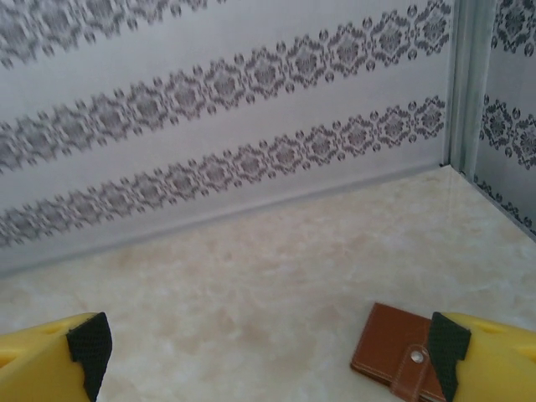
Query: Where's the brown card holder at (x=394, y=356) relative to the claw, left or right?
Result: Right.
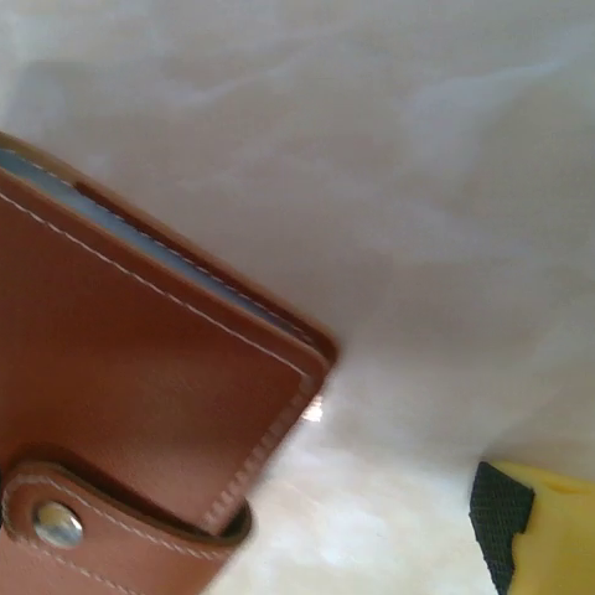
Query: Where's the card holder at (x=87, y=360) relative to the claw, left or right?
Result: Left.
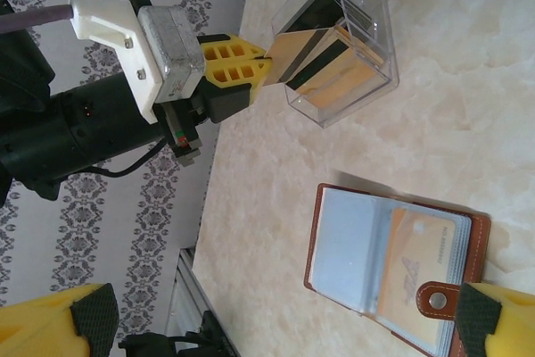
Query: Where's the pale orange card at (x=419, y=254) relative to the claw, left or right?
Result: Right.
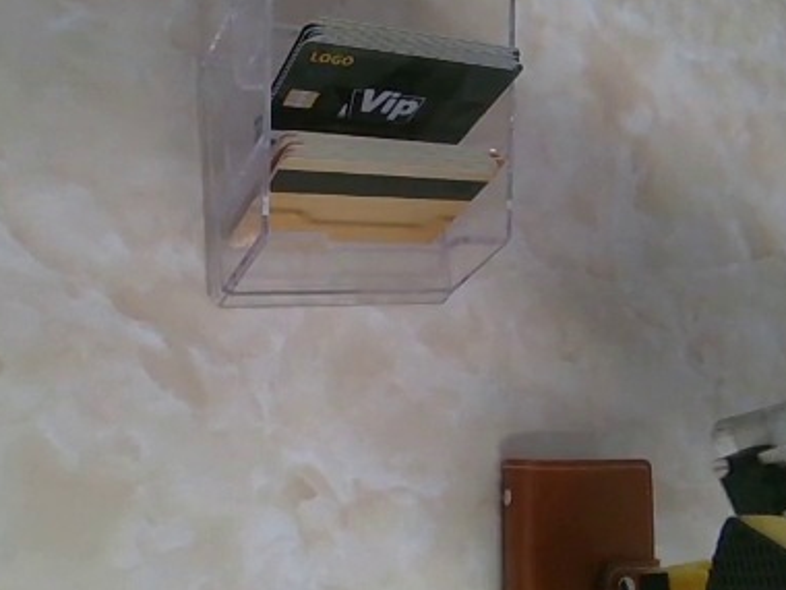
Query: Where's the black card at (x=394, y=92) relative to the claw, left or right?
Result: Right.
